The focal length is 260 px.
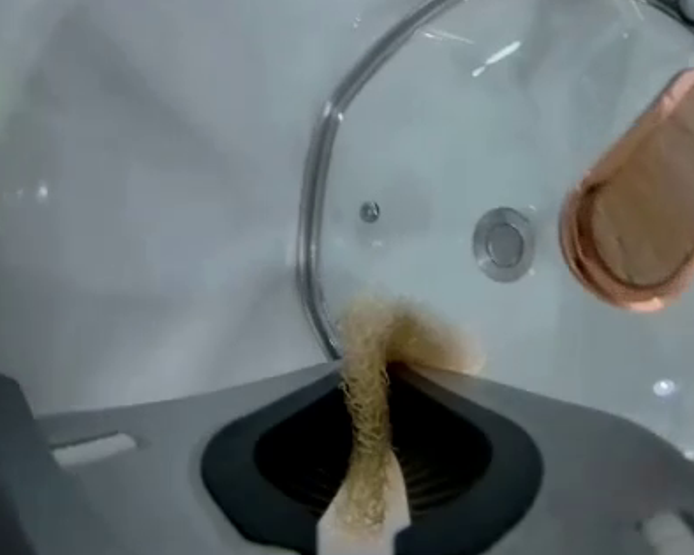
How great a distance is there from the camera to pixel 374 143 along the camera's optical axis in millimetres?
173

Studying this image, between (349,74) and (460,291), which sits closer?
(349,74)

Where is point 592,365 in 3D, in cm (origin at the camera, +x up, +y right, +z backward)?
(-7.8, 18.6, -15.6)

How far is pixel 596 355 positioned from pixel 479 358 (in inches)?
3.70

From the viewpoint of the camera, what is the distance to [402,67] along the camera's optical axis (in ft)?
0.509

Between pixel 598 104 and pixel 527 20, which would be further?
pixel 598 104

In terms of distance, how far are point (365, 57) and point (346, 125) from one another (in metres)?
0.054

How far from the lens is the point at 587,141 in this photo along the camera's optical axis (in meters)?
0.156

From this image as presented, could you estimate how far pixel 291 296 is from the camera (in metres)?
0.183

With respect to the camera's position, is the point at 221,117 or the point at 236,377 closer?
the point at 221,117

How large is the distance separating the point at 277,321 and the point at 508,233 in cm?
18.9

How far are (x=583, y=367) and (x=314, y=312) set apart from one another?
0.214 meters

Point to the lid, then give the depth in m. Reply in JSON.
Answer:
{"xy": [529, 103], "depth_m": 0.169}

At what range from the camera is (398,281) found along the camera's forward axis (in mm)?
191

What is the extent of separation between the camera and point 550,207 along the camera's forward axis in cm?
18.4

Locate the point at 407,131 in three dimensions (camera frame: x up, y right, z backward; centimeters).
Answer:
(10.8, 4.4, -17.3)

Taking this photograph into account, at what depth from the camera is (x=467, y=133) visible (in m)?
0.178

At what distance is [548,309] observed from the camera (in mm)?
189
